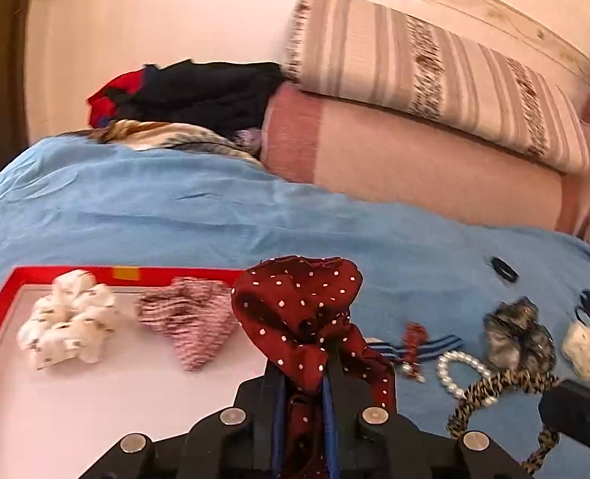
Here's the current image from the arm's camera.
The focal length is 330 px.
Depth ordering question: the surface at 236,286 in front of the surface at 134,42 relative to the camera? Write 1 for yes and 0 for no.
1

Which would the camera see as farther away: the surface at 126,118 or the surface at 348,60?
the surface at 126,118

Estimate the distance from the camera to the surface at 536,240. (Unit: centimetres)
59.0 cm

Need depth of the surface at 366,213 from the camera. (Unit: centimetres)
53.5 cm

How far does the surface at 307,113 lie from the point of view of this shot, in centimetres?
60.7 cm

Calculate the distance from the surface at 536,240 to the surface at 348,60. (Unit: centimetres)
55.2 cm

